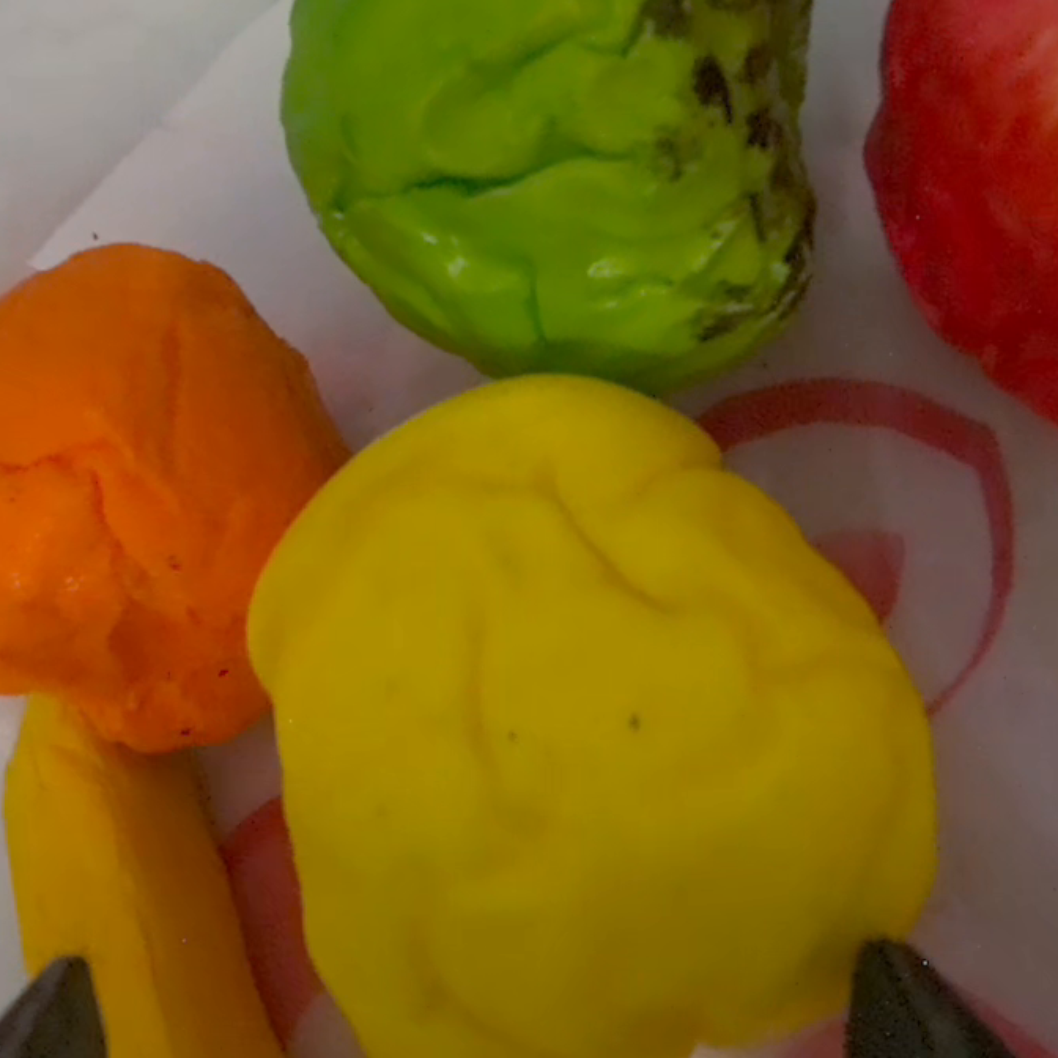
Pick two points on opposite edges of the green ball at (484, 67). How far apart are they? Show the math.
Real span ~ 5.6 cm
Endpoints: (285, 67), (805, 67)
Span in pixels = 805 - 285 = 520 px
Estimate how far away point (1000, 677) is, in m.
0.129
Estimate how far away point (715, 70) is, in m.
0.100
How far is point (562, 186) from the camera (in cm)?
10.4
